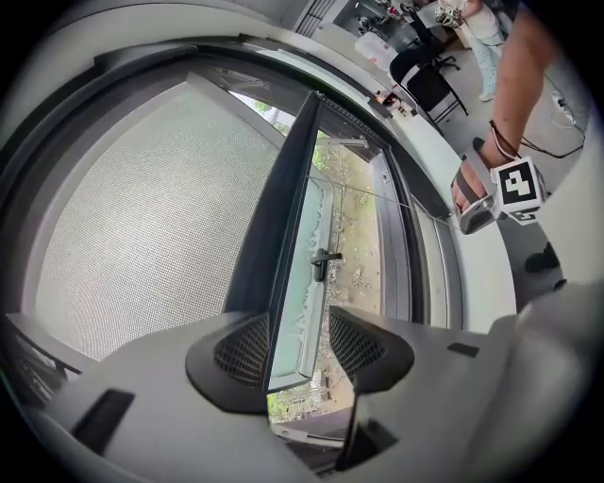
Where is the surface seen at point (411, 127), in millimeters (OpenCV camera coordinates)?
(1257, -1261, 1097)

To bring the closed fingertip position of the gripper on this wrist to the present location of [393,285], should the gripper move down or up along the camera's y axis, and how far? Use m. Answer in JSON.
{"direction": "down", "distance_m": 0.055}

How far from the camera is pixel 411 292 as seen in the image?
226 mm

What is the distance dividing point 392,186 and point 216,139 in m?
0.532

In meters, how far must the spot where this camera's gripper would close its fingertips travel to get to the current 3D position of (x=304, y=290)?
0.374

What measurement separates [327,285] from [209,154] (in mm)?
544

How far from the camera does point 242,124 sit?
406mm

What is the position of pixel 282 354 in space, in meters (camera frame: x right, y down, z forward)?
(-0.051, 0.343, 0.358)

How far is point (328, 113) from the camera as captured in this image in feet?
1.227

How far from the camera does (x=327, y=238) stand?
0.548 metres

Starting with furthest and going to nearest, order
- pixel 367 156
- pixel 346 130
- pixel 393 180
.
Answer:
1. pixel 367 156
2. pixel 346 130
3. pixel 393 180

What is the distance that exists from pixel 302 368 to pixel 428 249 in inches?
35.62

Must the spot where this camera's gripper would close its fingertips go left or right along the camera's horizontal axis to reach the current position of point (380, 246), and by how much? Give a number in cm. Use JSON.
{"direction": "right", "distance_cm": 22.5}

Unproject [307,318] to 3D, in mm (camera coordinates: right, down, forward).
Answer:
(25, 264, 443)

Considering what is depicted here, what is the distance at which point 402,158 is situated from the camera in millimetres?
467

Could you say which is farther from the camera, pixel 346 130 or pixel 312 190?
pixel 312 190

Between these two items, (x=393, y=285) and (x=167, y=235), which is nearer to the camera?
(x=167, y=235)

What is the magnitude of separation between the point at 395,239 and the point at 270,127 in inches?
21.84

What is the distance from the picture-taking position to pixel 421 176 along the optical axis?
0.517m

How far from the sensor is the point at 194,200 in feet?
0.914

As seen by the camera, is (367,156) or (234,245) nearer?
(234,245)

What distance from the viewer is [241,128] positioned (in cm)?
40.1

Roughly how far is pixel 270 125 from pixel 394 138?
0.467 metres

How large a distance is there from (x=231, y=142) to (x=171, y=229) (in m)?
0.317

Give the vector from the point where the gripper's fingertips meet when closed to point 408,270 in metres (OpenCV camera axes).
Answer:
(0.213, 0.008, 0.137)

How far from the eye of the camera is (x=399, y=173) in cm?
35.8

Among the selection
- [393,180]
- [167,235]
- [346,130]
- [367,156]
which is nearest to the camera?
[167,235]
